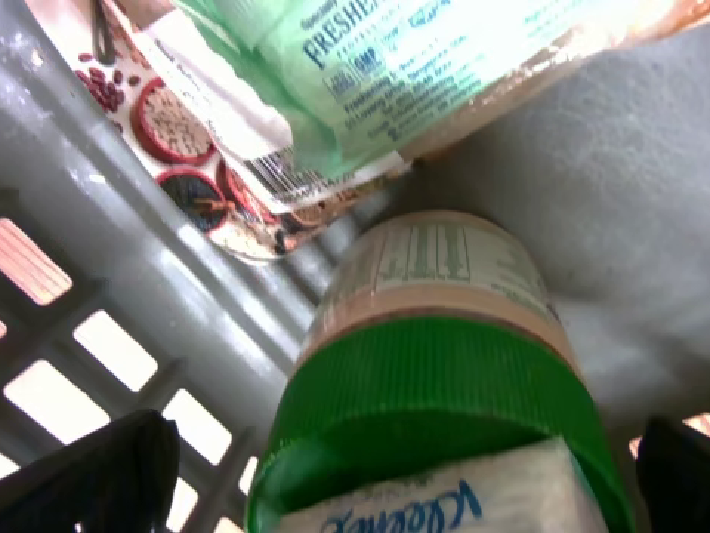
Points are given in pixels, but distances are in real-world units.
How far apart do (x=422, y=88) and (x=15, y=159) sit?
13.2 centimetres

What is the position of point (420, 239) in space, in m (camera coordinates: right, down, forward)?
(0.017, -0.007, 0.122)

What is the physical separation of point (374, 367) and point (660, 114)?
0.104 meters

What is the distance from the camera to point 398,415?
7.3cm

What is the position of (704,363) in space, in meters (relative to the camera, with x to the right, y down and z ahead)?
(0.112, 0.031, 0.143)

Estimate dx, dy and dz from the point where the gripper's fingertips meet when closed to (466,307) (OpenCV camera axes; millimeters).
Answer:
(14, -26, -1)

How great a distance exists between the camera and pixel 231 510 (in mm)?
158

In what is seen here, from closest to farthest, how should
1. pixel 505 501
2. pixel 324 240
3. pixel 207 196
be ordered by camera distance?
pixel 505 501 < pixel 207 196 < pixel 324 240

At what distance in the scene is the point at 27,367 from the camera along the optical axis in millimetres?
131

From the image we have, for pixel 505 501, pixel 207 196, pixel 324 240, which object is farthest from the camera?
pixel 324 240

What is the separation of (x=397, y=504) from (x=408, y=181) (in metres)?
0.092

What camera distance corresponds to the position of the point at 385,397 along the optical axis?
0.249ft

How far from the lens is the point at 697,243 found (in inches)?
5.23

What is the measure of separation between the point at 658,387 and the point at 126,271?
0.178 metres

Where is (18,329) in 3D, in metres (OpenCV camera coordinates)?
(-0.088, 0.016, 0.133)

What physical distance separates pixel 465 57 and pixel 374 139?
0.019m

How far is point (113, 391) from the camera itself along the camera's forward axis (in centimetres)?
14.5

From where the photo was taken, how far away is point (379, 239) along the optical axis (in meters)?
0.129

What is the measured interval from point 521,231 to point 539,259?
1.1 cm

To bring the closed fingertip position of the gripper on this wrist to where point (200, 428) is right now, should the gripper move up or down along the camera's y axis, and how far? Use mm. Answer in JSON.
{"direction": "down", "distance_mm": 19}

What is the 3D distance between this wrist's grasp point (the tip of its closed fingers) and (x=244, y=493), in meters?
0.092

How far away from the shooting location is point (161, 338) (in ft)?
0.540

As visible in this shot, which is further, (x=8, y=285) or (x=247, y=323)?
(x=247, y=323)

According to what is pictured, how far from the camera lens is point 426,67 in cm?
7.2

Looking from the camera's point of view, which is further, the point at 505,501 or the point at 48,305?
the point at 48,305

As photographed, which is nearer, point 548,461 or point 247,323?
point 548,461

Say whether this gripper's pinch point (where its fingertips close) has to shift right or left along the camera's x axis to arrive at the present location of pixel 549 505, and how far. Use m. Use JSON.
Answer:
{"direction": "right", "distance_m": 0.018}
